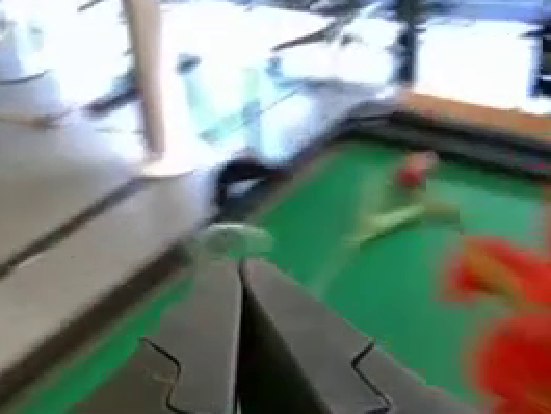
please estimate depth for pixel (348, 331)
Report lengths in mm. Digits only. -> 84
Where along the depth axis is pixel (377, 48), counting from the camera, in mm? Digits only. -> 3392
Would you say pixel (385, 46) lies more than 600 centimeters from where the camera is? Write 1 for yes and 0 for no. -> 0
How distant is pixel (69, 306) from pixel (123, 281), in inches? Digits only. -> 59.8
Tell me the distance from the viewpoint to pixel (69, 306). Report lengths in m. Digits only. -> 2.021
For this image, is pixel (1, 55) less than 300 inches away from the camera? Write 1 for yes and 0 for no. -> 1
